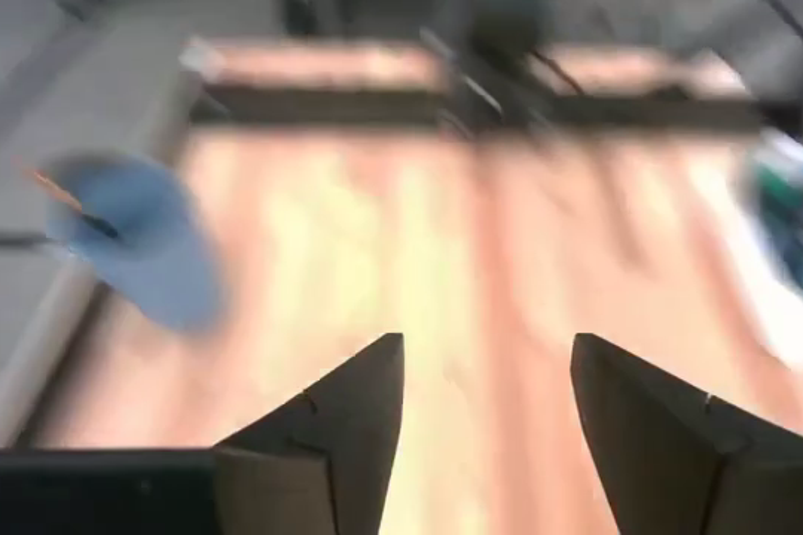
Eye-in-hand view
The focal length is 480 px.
To line the gripper up with the blue cup @ <155, 262>, it needs to move 20.5 cm left.
The blue cup @ <155, 262> lies ahead of the gripper tips, along the gripper axis, by 19.7 cm.
